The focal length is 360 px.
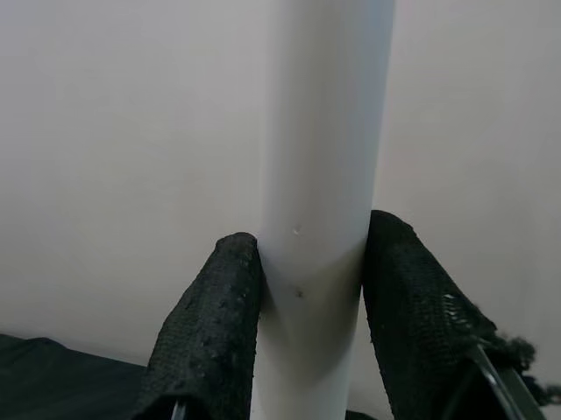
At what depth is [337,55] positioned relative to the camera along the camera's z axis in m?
0.07

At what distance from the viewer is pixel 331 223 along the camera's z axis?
76 millimetres

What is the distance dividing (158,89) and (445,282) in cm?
42.9

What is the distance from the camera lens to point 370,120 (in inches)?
2.91

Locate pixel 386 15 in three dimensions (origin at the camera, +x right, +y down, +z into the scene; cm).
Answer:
(2.0, -3.8, 6.9)

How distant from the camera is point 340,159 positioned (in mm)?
73

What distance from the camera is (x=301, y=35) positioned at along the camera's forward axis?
6.8cm

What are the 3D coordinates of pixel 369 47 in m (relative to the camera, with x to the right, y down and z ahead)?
(0.017, -0.031, 0.069)

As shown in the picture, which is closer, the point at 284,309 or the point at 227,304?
the point at 227,304

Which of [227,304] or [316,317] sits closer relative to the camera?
[227,304]

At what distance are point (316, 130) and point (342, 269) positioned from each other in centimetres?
3.2

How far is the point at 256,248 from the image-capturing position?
0.09 m

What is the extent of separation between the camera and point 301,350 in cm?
8.8

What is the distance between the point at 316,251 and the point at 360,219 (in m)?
0.01

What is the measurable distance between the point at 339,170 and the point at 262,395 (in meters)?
0.07

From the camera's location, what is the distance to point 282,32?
0.07 m

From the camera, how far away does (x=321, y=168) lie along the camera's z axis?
2.87 inches

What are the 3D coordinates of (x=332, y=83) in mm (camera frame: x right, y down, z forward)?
(10, -24, 69)
